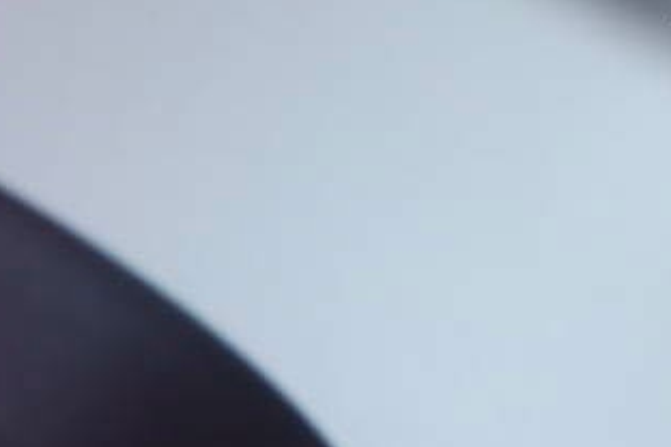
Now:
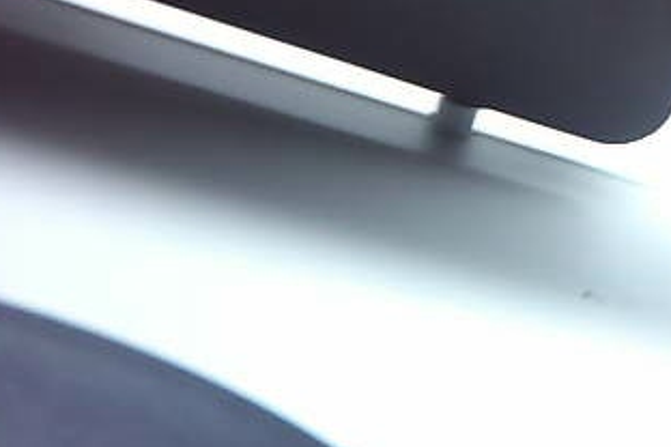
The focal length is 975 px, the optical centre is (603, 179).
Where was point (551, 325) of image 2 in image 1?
[635, 40]
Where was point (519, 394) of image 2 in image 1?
[590, 97]
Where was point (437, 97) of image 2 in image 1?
out of view
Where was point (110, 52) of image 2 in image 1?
out of view
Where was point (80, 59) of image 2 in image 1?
out of view
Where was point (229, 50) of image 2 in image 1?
out of view
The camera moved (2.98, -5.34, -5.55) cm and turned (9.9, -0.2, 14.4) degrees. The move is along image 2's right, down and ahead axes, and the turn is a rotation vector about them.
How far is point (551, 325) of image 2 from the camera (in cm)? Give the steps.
Match in image 1: (635, 40)
Lens distortion: small
With the camera's turn undone = (635, 40) rotated by (-9.9, 0.2, -14.4) degrees = (624, 204)
Parallax in y = 204 − 325 = -121 px
Pixels from centre = 204 − 179 = 25 px
Depth = (focal length × move down − pixels from centre × move ahead) ÷ parallax = (975 × (-5.34) − 25 × (-5.55)) ÷ (-121) = (-5206.5 − (-138.75)) ÷ (-121) = -5067.75 ÷ (-121) = 41.9 cm
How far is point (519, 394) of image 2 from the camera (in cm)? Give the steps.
Match in image 1: (590, 97)
Lens distortion: small
With the camera's turn undone = (590, 97) rotated by (-9.9, 0.2, -14.4) degrees = (594, 270)
Parallax in y = 270 − 394 = -124 px
Pixels from centre = 270 − 179 = 91 px
Depth = (focal length × move down − pixels from centre × move ahead) ÷ parallax = (975 × (-5.34) − 91 × (-5.55)) ÷ (-124) = (-5206.5 − (-505.05)) ÷ (-124) = -4701.45 ÷ (-124) = 37.9 cm
